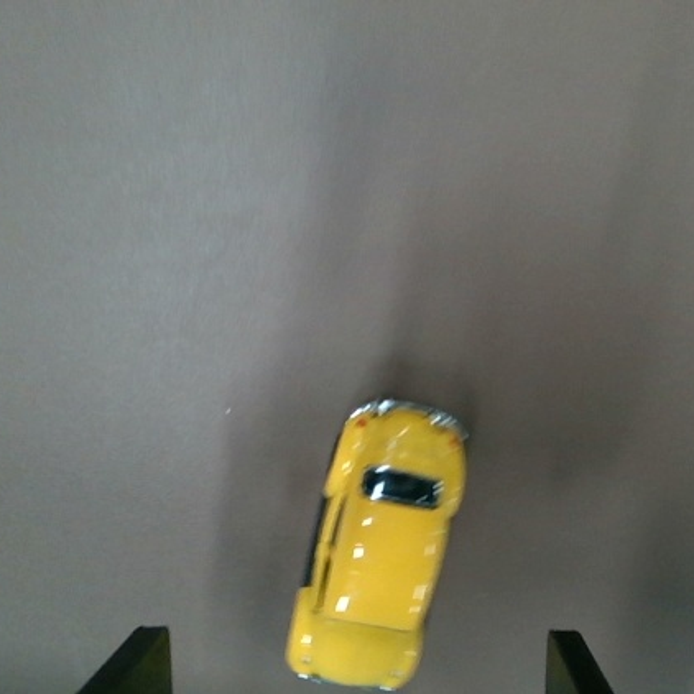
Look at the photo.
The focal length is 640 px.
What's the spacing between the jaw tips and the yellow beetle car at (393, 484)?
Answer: roughly 5 cm
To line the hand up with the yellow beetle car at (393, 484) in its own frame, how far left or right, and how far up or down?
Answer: right: 1 cm and up: 4 cm
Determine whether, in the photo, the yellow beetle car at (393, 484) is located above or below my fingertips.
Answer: above
